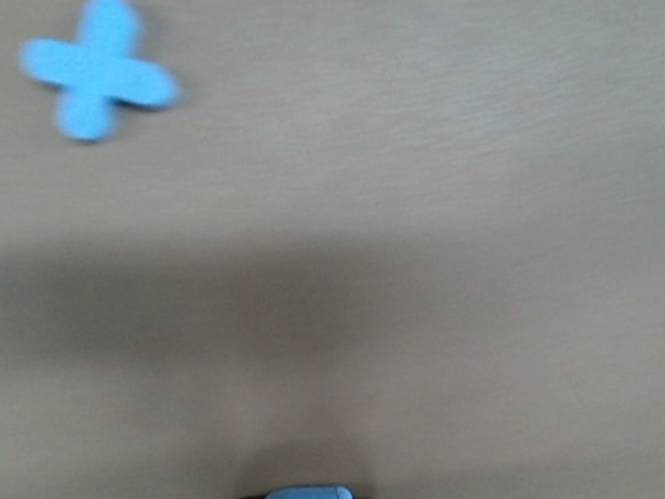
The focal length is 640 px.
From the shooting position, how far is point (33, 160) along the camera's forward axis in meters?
0.145

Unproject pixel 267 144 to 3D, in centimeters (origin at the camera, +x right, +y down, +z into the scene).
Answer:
(-1.5, -2.3, 14.6)

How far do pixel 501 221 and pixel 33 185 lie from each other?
0.107 m

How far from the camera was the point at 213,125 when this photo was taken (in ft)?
0.478

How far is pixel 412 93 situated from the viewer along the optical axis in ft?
0.480

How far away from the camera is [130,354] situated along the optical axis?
149 mm

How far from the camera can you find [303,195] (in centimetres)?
14.7

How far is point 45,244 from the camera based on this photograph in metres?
0.147

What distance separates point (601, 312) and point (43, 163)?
134mm

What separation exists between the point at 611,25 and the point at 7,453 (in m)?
0.173

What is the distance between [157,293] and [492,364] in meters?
0.081

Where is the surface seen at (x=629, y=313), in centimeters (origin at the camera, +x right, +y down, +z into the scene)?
(7.2, 1.6, 15.1)

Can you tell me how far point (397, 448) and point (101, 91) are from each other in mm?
105

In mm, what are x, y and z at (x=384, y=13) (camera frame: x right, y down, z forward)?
(11, -52, 145)

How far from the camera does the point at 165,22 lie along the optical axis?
14.4 centimetres

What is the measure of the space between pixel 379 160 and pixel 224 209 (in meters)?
0.037

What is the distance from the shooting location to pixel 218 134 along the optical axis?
0.146 m

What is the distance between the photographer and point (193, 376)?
15.0 cm
